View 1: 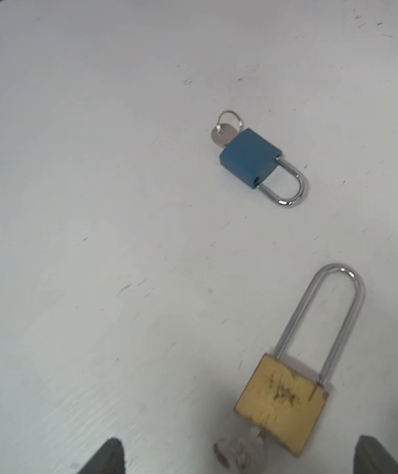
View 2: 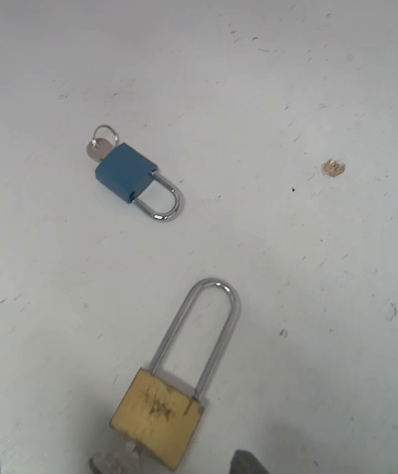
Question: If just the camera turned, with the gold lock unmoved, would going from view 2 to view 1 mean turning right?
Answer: no

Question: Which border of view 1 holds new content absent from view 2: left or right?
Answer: left

